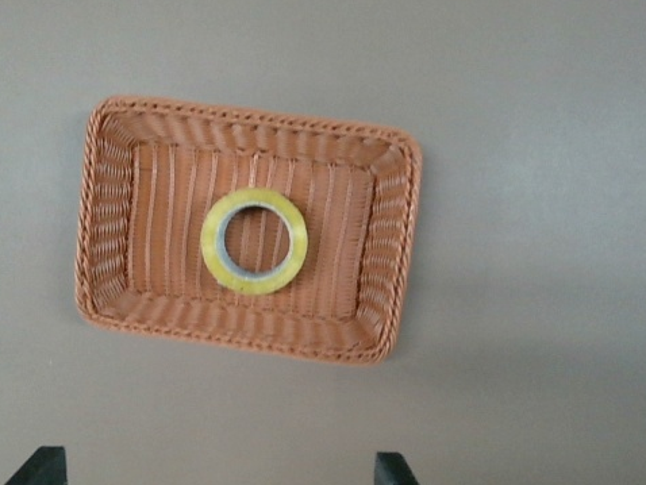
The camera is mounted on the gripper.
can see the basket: yes
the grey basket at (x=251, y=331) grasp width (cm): not found
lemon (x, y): not in frame
